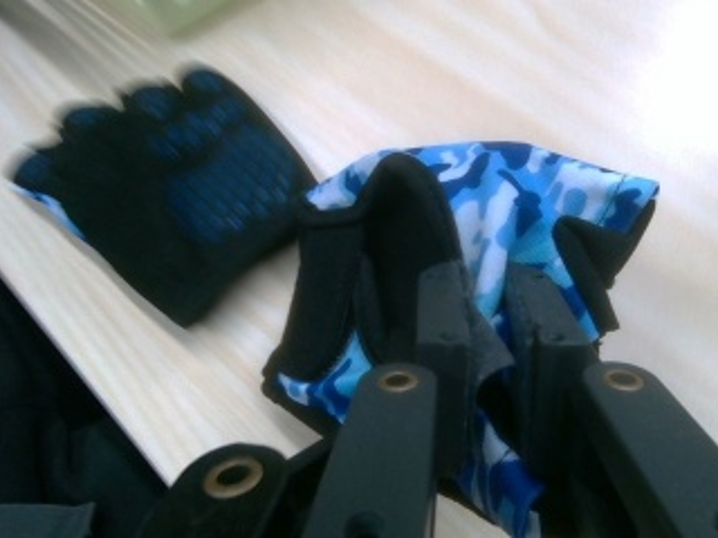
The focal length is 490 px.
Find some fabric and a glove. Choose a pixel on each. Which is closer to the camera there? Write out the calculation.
Fabric: pixel (517, 187), depth ≈ 9.9 cm
Glove: pixel (169, 178), depth ≈ 18.1 cm
Comparison: 9.9 < 18.1
Closer to the camera: fabric
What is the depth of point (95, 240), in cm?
16.9
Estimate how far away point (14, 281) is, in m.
0.176
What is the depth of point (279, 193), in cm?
17.6
